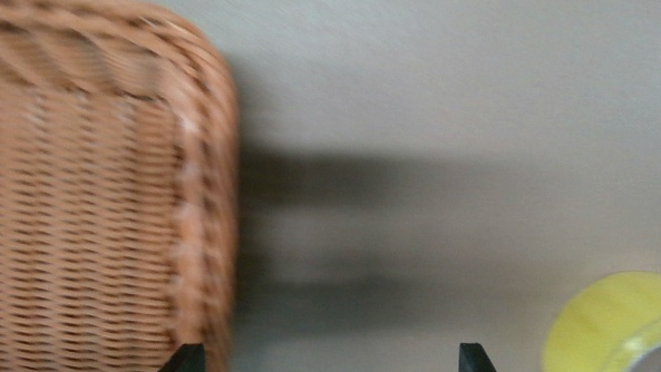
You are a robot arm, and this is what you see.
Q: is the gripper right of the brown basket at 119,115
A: yes
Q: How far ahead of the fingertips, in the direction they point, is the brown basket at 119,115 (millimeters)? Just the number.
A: 55
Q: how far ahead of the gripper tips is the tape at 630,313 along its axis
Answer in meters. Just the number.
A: 0.072
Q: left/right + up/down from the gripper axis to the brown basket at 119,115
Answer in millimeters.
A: 108 left, 94 up
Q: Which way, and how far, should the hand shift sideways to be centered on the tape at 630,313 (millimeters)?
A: 159 right
